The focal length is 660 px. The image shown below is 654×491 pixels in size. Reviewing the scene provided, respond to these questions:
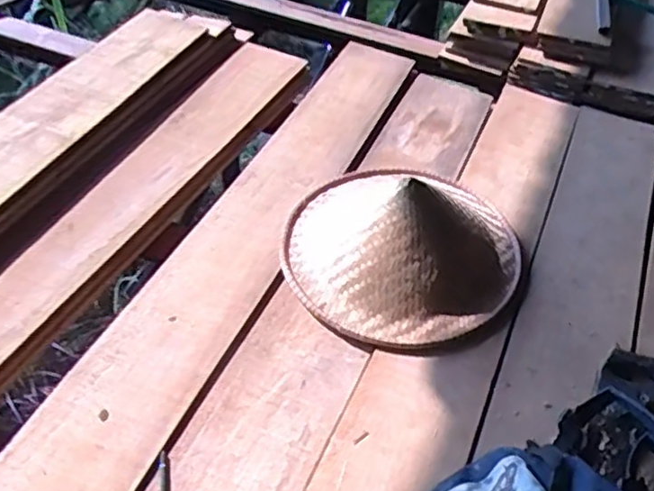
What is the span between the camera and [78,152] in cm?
132.0

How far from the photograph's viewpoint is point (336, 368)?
39.47 inches

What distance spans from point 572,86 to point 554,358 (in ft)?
2.755

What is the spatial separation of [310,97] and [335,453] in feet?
2.393

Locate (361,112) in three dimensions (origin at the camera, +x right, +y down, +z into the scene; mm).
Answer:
(73, -276, 1375)

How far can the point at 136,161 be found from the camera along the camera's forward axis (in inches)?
49.31

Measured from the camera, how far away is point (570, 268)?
3.745 ft

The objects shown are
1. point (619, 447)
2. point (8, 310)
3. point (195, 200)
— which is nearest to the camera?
point (619, 447)

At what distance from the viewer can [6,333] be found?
1076 millimetres

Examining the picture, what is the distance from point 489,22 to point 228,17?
2.288ft

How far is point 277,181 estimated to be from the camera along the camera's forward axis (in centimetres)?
126.5

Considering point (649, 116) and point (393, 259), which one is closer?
point (393, 259)

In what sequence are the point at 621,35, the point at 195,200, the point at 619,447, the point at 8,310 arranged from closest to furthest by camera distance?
the point at 619,447
the point at 8,310
the point at 195,200
the point at 621,35

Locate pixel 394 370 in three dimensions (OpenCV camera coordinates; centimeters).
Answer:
(10.3, 18.9, 99.1)

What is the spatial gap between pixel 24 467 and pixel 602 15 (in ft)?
4.985

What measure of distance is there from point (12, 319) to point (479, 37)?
123.7 centimetres

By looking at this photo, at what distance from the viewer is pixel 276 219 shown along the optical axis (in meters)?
1.233

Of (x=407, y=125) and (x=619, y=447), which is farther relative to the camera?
(x=407, y=125)

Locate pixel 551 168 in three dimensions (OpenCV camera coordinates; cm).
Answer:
(46.2, -15.9, 131.8)

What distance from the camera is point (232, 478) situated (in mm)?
886

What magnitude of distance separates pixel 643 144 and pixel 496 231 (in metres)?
0.459

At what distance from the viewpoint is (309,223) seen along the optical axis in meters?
1.156

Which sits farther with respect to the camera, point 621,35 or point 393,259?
point 621,35
